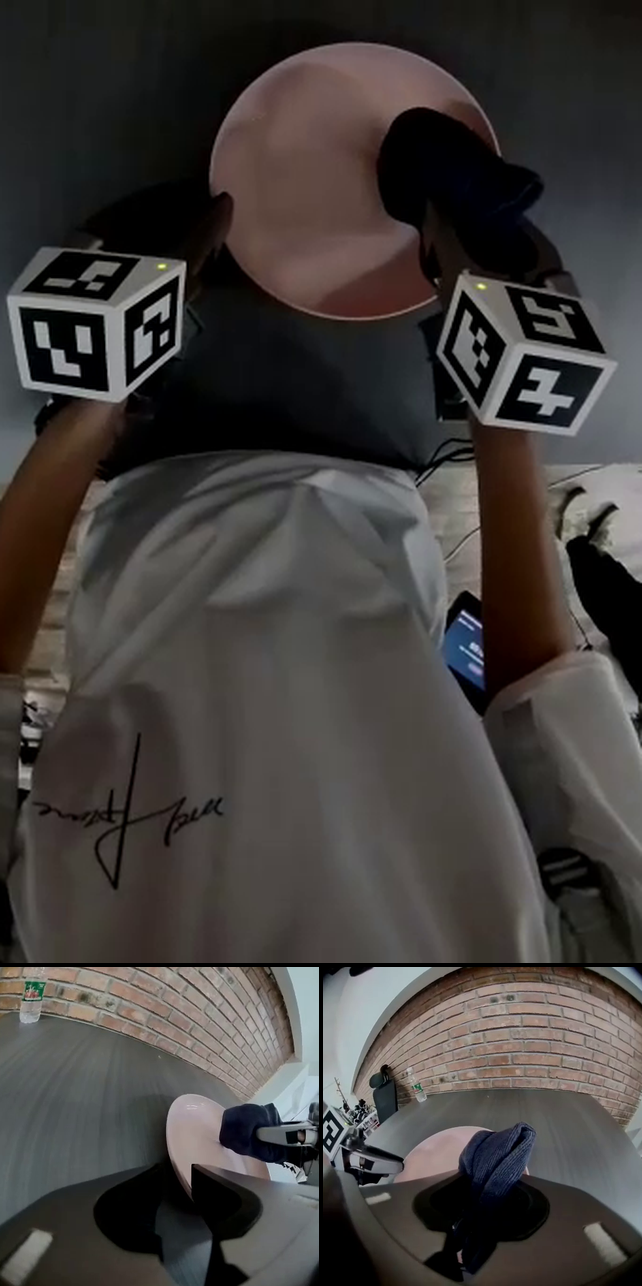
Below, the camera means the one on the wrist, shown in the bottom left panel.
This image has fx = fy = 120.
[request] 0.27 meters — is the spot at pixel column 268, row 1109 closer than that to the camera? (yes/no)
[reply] yes
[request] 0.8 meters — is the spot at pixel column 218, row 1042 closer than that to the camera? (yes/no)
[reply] yes
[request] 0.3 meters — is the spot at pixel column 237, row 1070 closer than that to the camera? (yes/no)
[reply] no
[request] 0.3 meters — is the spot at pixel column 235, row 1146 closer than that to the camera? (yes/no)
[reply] yes
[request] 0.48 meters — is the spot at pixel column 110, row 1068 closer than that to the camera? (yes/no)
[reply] yes
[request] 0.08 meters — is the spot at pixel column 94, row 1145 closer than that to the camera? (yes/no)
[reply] no
